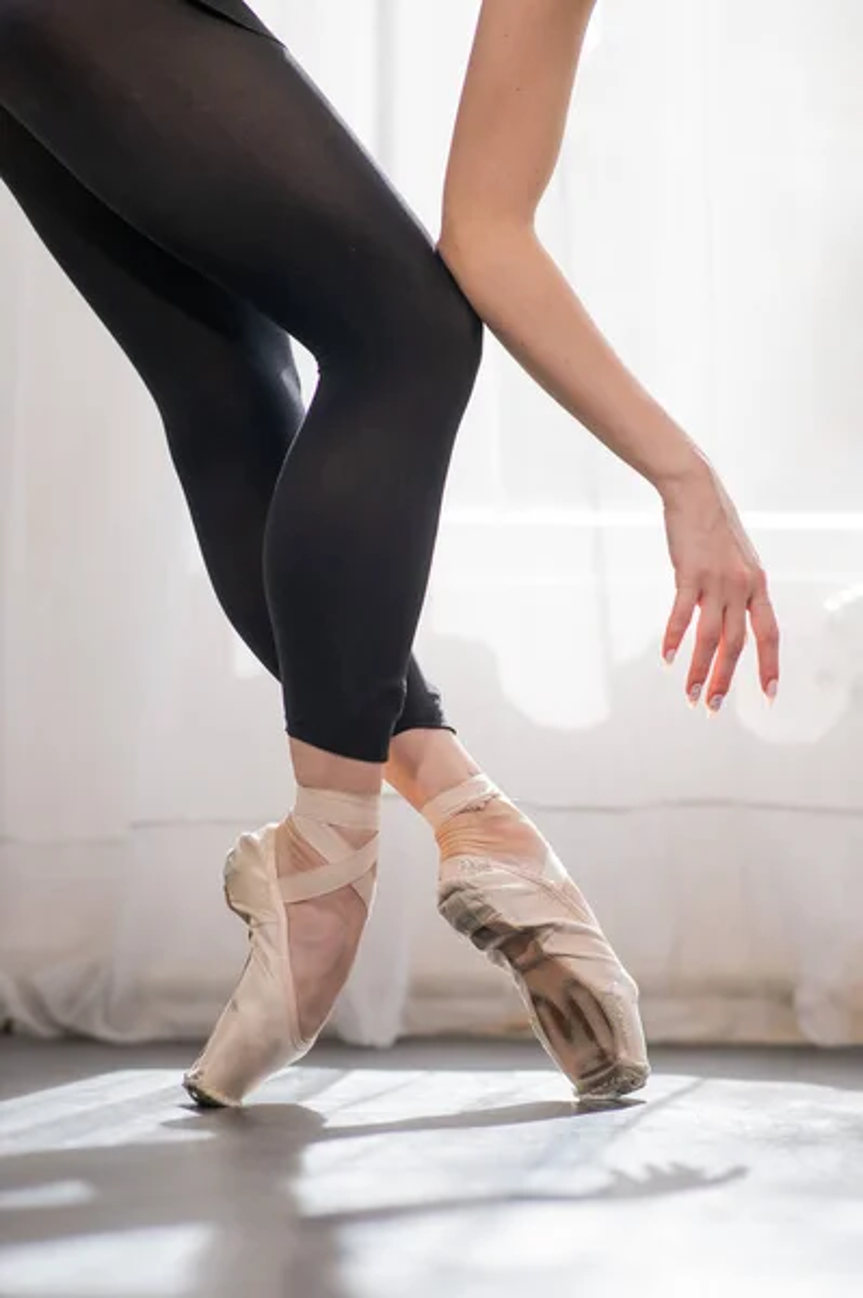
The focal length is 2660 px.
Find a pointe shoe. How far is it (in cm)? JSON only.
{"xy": [539, 944], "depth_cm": 191.2}
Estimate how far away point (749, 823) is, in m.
2.61
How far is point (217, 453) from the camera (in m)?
1.97
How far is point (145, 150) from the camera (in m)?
1.82
